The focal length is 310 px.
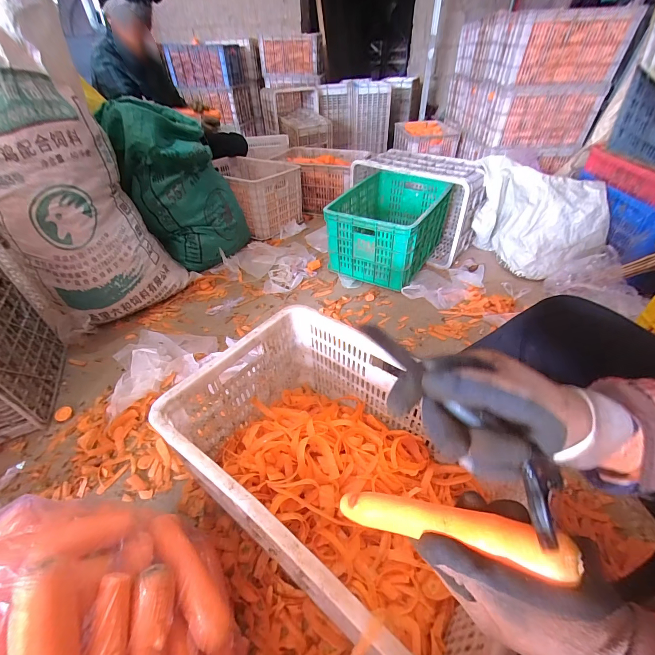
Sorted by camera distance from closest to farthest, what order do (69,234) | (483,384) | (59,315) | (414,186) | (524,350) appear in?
(483,384) < (524,350) < (69,234) < (59,315) < (414,186)

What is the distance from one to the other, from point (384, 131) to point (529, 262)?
68.81 inches

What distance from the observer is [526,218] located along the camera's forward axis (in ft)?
3.704

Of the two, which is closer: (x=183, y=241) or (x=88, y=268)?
(x=88, y=268)

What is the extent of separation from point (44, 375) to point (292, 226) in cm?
116.9

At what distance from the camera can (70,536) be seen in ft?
1.231

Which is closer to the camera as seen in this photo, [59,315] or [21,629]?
[21,629]

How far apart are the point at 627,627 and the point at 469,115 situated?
237.3cm

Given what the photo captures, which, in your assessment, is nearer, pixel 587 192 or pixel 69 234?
pixel 69 234

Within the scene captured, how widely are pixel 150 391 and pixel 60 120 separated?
2.438 ft

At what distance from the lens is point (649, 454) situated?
0.774ft

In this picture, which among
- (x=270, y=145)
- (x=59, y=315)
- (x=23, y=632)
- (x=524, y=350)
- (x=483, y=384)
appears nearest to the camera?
(x=483, y=384)

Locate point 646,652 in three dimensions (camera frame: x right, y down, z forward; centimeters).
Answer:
(17.8, 18.2, 17.3)

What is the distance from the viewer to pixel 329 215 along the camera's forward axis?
3.635ft

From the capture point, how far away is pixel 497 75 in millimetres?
1550

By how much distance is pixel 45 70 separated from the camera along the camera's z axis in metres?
0.775

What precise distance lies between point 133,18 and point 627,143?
2.010m

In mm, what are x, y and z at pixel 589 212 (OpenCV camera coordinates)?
(901, -396, 1066)

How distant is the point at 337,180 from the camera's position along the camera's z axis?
160.7 cm

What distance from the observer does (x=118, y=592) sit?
36.5 centimetres

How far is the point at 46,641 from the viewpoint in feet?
1.023

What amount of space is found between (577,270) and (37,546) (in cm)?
140.0

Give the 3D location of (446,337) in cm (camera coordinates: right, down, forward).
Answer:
(37.5, 3.3, 97.2)
